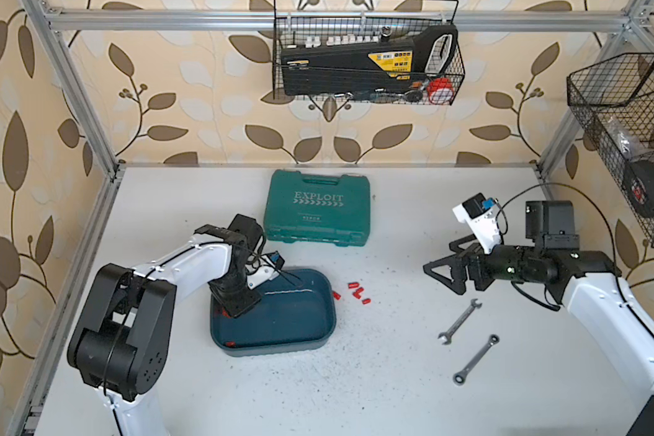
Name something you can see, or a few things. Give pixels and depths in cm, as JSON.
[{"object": "red white tape roll", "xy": [440, 90], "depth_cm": 87.5}, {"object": "green tool case", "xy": [300, 208], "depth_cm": 108.1}]
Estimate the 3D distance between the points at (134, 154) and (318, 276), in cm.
64.7
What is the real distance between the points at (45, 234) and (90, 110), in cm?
33.0
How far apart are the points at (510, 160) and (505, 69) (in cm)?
30.8
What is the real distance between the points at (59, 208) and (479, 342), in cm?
94.3
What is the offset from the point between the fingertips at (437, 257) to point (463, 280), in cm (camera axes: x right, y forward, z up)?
1.0, -10.1, -2.5
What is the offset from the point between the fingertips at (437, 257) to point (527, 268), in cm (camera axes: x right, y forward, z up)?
9.4, -13.4, -0.3
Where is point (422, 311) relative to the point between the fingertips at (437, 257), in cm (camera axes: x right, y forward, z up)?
1.2, 14.5, -12.9
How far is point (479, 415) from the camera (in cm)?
83.9
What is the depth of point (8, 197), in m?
0.868
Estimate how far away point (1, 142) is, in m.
0.840
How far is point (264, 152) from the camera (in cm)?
123.2
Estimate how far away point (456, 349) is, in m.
0.912
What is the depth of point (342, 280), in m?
1.013
